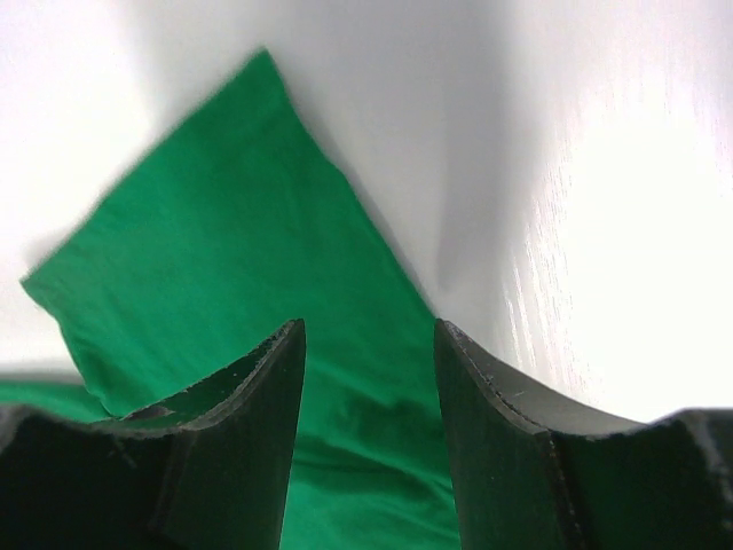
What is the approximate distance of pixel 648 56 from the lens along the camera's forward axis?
0.124 m

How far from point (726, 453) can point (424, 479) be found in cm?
16.6

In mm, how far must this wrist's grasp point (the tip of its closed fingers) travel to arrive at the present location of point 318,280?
31

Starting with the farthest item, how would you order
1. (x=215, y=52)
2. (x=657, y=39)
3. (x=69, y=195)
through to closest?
1. (x=69, y=195)
2. (x=215, y=52)
3. (x=657, y=39)

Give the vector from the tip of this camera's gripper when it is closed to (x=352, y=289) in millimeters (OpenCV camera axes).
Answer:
(-4, -11, 18)

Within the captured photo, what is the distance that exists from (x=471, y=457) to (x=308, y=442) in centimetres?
12.8

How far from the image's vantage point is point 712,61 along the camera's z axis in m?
0.119

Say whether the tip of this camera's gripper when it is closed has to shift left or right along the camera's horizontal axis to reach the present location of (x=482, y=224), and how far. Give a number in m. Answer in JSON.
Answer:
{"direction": "right", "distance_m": 0.041}

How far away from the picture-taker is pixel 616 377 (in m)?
0.157

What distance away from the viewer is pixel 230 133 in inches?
6.44

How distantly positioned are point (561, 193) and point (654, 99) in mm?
35

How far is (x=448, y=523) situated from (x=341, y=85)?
177 millimetres

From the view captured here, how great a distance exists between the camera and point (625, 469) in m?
0.041

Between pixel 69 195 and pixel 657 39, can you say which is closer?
pixel 657 39

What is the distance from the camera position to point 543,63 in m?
0.132

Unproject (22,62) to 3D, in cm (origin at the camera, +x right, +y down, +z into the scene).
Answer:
(-14.4, -8.7, 18.7)

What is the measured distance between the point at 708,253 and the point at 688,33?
0.208 feet

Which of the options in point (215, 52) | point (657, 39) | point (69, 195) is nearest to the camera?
point (657, 39)

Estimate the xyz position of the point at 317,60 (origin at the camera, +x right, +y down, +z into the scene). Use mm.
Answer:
(-16, -71, 149)

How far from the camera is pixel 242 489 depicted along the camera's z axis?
0.077 meters

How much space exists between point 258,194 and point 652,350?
0.493 feet

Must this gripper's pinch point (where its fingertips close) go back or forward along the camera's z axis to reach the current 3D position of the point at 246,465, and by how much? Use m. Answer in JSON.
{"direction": "back", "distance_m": 0.070}

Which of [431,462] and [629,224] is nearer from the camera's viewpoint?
[629,224]

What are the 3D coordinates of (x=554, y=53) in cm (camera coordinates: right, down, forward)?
(5.5, -6.4, 13.0)

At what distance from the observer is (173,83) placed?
0.551 ft

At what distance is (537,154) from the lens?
0.140 metres

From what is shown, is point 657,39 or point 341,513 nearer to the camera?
point 657,39
